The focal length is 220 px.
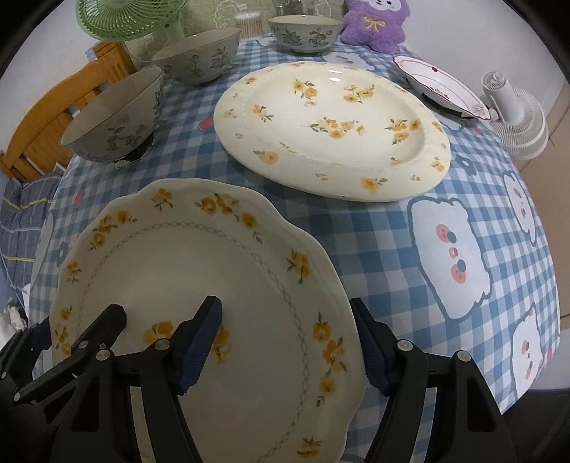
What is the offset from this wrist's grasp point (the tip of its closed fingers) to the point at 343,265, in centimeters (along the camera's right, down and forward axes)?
(3.7, -2.3, 0.6)

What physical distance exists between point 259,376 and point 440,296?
13.0cm

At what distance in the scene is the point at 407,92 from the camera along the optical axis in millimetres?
167

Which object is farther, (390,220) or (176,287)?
(390,220)

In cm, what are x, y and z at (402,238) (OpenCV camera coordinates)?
(8.5, -0.5, 14.0)

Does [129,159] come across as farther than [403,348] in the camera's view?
Yes

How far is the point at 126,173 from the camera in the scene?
0.577 ft

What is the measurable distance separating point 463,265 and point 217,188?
0.613ft

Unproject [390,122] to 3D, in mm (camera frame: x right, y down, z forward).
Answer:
(106, -120, 173)

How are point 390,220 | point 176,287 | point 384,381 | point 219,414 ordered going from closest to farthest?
point 384,381, point 219,414, point 176,287, point 390,220

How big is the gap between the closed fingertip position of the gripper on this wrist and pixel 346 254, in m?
0.051

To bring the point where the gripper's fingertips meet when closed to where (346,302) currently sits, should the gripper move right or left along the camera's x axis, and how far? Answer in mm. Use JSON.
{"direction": "right", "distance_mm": 27}

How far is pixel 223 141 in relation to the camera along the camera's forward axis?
135 mm

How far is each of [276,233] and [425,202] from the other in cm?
13.0

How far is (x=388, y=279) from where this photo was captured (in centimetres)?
13.0

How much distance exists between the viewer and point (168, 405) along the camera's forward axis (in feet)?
0.148

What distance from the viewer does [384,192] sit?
0.114m

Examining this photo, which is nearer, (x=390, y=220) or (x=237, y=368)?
(x=237, y=368)

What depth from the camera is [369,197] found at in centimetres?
11.4

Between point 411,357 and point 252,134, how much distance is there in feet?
0.510

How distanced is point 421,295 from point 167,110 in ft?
1.086

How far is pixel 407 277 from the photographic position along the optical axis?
0.130 m

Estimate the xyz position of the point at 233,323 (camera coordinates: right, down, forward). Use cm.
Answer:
(-2.8, 4.5, 11.7)

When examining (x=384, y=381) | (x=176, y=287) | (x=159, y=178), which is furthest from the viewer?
(x=159, y=178)

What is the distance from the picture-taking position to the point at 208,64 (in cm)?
18.7

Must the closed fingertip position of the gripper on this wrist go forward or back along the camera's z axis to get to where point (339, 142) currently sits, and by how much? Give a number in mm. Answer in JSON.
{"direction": "forward", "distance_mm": 37}

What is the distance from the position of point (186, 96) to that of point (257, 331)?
295 millimetres
